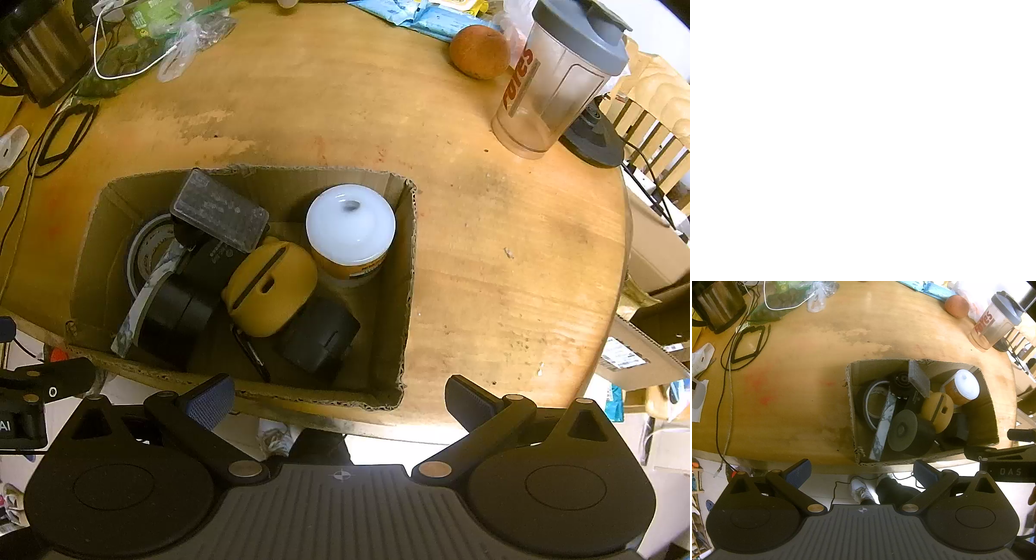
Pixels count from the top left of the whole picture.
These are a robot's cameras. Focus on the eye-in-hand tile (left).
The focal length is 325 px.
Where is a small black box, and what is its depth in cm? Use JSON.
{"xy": [319, 336], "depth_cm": 19.9}
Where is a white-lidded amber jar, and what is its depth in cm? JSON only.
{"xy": [349, 228], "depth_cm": 19.2}
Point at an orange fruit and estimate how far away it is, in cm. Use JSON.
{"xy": [479, 52], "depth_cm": 27.4}
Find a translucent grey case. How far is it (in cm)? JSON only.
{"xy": [221, 215], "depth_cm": 20.3}
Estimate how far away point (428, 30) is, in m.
0.33
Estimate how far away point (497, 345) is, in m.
0.24
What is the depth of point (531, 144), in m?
0.27
